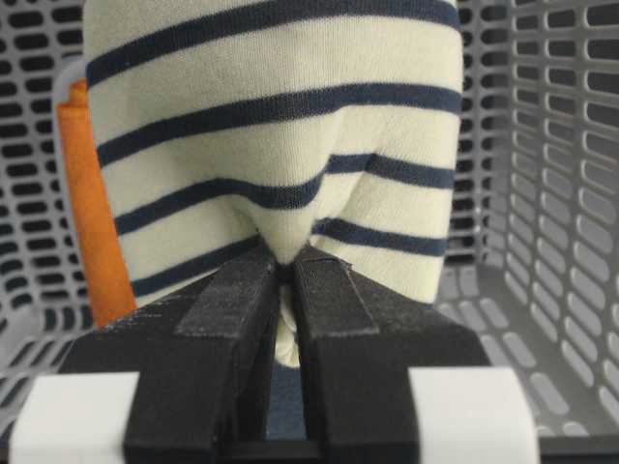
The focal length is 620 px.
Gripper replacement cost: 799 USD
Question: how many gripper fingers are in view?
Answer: There are two gripper fingers.

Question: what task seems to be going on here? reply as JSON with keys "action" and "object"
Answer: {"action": "grasping, in or over a basket", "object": "cream cloth with navy stripes"}

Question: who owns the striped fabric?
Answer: can't tell from the photo

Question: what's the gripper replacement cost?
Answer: 799 USD

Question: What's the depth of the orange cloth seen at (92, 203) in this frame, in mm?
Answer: approx. 327 mm

